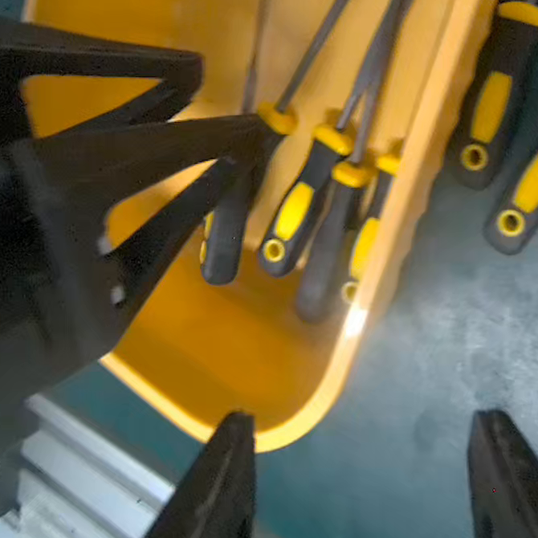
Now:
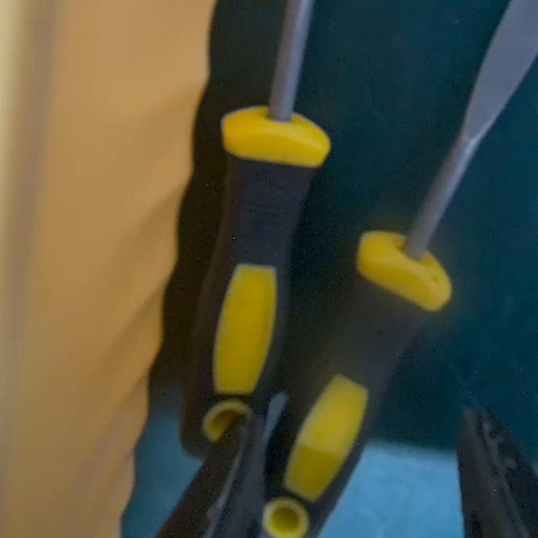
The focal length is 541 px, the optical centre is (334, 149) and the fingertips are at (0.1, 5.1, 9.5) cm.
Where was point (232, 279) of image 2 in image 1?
[488, 77]
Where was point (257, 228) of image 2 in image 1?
[506, 56]
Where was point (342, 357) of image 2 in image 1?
out of view
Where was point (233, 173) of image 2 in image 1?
[504, 32]
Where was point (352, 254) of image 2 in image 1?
out of view
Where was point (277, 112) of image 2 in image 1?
[526, 0]
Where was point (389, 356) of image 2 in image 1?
out of view
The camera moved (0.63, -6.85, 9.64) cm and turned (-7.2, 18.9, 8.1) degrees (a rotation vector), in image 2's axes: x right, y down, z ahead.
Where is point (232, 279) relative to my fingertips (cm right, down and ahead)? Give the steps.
Same point in image 1: (488, 77)
Lens distortion: small
With the camera's turn undone = (488, 77) rotated by (7.2, -18.9, -8.1) degrees = (291, 1)
Parallax in y = 1 - 279 = -278 px
Pixels from centre = 1 - 149 = -148 px
Depth = (focal length × move down - pixels from centre × move ahead) / parallax = (541 × (-6.85) - (-148) × 9.64) / (-278) = (-3705.85 - (-1426.72)) / (-278) = -2279.13 / (-278) = 8.2 cm
Right of the camera ≈ -1.6 cm
Down from the camera ≈ 1.8 cm
From the fingertips = (right, down, depth) - fingertips = (-1.6, 1.8, 8.2) - (0.1, 5.1, 9.5) = (-1.7, -3.3, -1.3) cm
Between the fingers? no
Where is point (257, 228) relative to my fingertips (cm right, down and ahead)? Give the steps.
Same point in image 1: (506, 56)
Lens distortion: small
With the camera's turn undone = (506, 56) rotated by (7.2, -18.9, -8.1) degrees = (306, -21)
Parallax in y = -21 - 228 = -249 px
Pixels from centre = -21 - 149 = -170 px
Depth = (focal length × move down - pixels from centre × move ahead) / parallax = (541 × (-6.85) - (-170) × 9.64) / (-249) = (-3705.85 - (-1638.8)) / (-249) = -2067.05 / (-249) = 8.3 cm
Right of the camera = (x - centre x) × depth / focal length = (257 - 334) × 8.3 / 541 = -1.2 cm
Down from the camera = (y - centre y) × depth / focal length = (228 - 149) × 8.3 / 541 = 1.2 cm
From the fingertips = (right, down, depth) - fingertips = (-1.2, 1.2, 8.3) - (0.1, 5.1, 9.5) = (-1.3, -3.9, -1.2) cm
Between the fingers? no
